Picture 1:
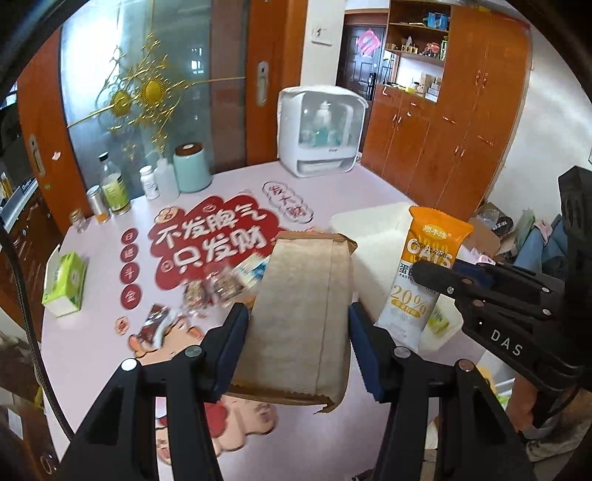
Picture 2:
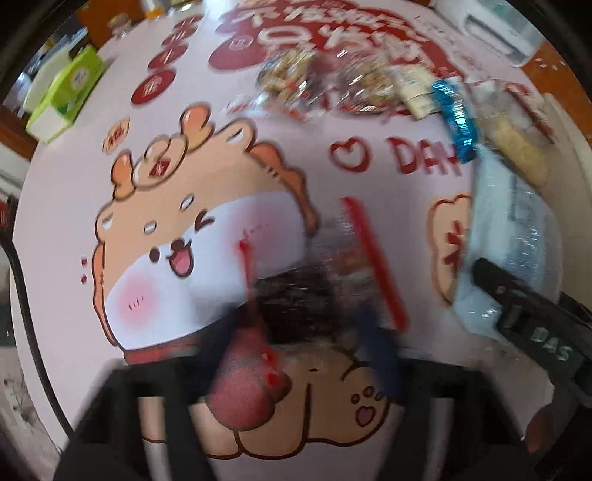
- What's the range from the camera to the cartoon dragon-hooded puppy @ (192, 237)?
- I'd estimate 13 cm.
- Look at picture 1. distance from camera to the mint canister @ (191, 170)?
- The depth is 57 cm.
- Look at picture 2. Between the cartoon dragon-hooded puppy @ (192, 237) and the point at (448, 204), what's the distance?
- roughly 17 cm
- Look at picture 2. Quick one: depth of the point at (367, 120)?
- 14 cm.
